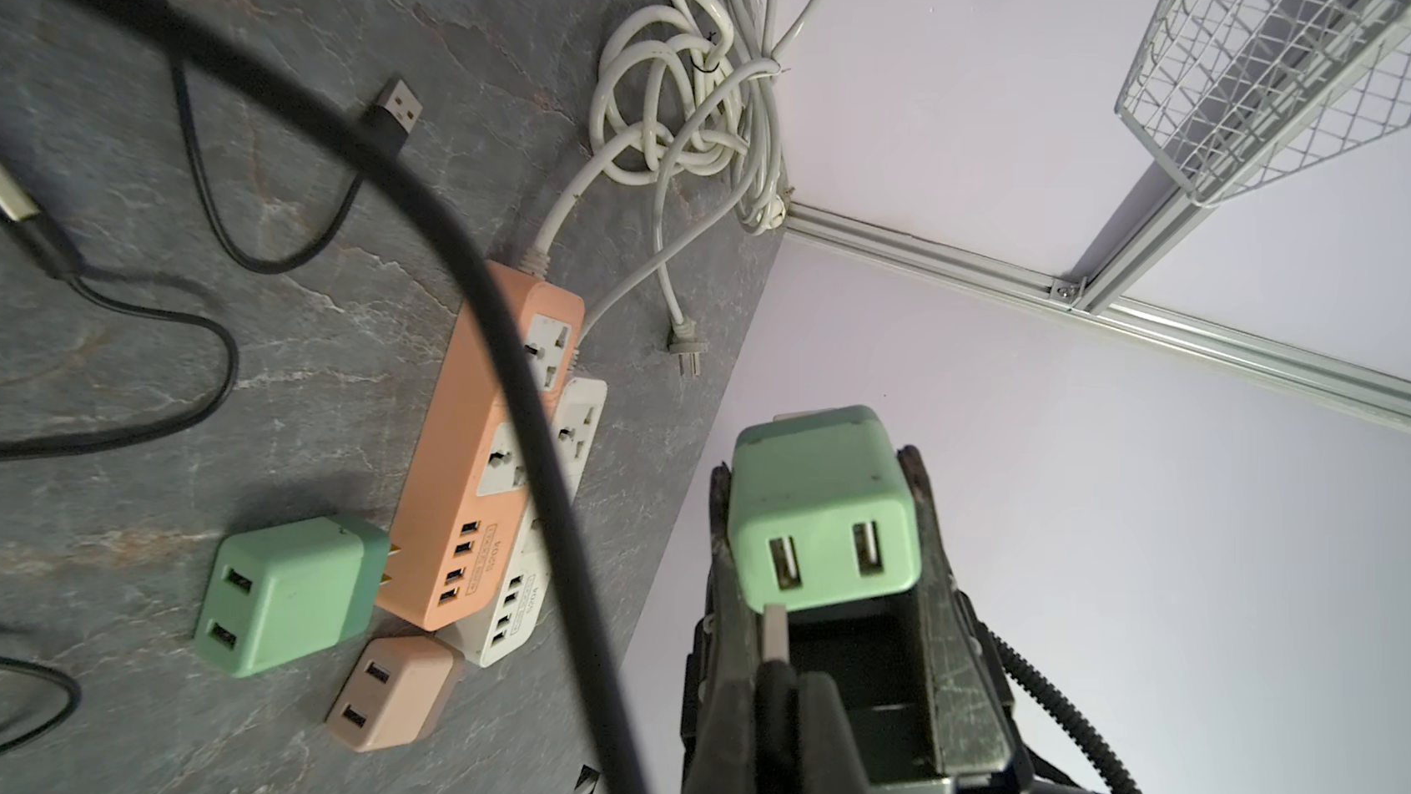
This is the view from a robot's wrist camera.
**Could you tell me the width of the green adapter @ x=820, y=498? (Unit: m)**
0.034 m

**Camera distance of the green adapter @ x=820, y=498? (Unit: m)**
0.106 m

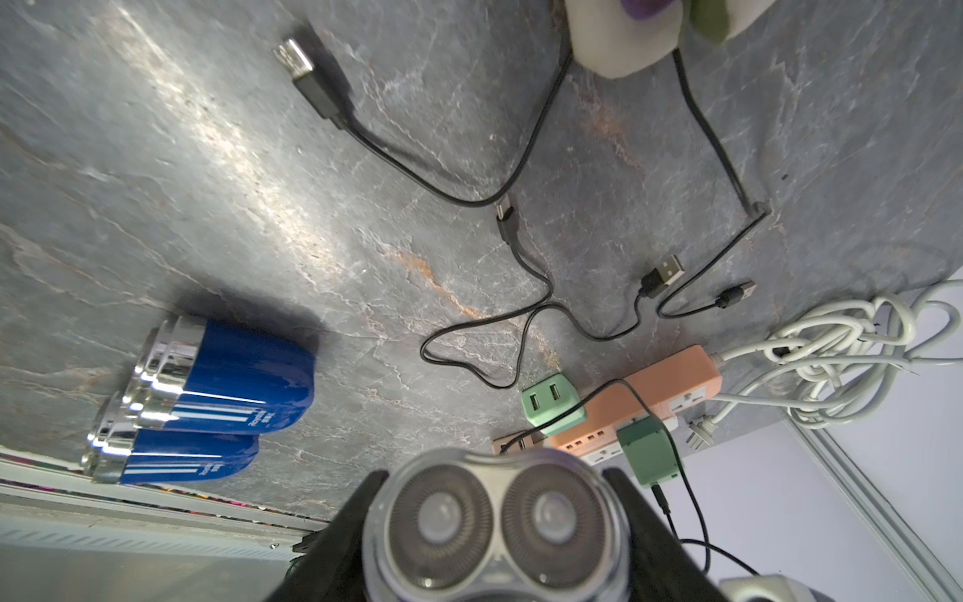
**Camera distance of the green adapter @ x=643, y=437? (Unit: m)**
0.301 m

